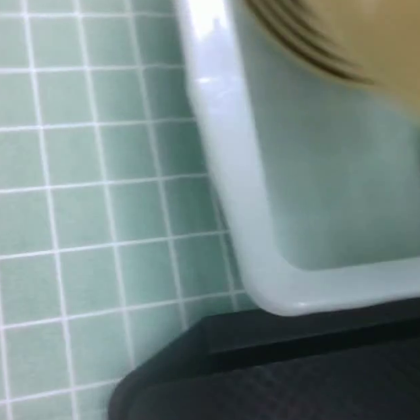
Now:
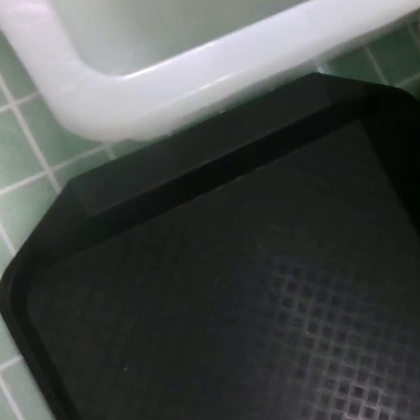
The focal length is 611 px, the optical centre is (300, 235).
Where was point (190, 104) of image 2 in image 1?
[346, 305]
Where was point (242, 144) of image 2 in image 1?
[347, 328]
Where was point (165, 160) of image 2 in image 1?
[282, 323]
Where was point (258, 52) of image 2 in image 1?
[408, 280]
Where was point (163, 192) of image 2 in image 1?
[271, 348]
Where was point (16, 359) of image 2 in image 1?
out of view
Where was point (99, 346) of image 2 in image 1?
out of view
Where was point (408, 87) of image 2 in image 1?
out of view
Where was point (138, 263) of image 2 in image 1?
[228, 402]
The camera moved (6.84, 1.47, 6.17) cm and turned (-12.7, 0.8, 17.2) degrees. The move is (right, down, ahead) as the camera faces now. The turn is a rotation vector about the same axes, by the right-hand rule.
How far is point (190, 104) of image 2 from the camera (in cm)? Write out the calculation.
In image 1: (346, 305)
Lens distortion: small
Corrected for the turn = (346, 305) rotated by (12.7, -0.8, -17.2) degrees = (336, 156)
Parallax in x = 336 − 190 = 146 px
Pixels from centre = 336 − 300 = 36 px
Depth = (focal length × move right − pixels from centre × move ahead) / parallax = (611 × 6.84 − 36 × 6.17) / 146 = (4179.24 − 222.12) / 146 = 3957.12 / 146 = 27.1 cm
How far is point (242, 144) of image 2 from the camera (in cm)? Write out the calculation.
In image 1: (347, 328)
Lens distortion: small
Corrected for the turn = (347, 328) rotated by (12.7, -0.8, -17.2) degrees = (343, 177)
Parallax in x = 343 − 242 = 101 px
Pixels from centre = 343 − 300 = 43 px
Depth = (focal length × move right − pixels from centre × move ahead) / parallax = (611 × 6.84 − 43 × 6.17) / 101 = (4179.24 − 265.31) / 101 = 3913.93 / 101 = 38.8 cm
